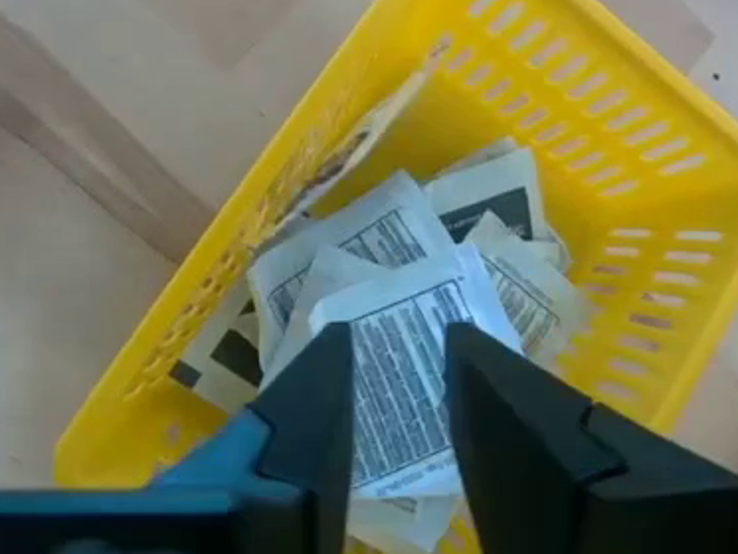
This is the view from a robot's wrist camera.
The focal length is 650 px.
**Question:** How far left or right should I steer the arm to line up with the small yellow bin at 671,153?
[A] right 76 millimeters
[B] left 76 millimeters
**Answer:** A

**Question:** What distance along the pointing axis separates the jaws from the small yellow bin at 671,153?
[A] 48 millimeters
[B] 31 millimeters
[C] 76 millimeters
[D] 119 millimeters
**Answer:** C

**Question:** Compute the up-down displacement of the small yellow bin at 671,153 from the gripper's pointing axis in the tool frame. Give it in mm.
**Answer:** Up 19 millimeters

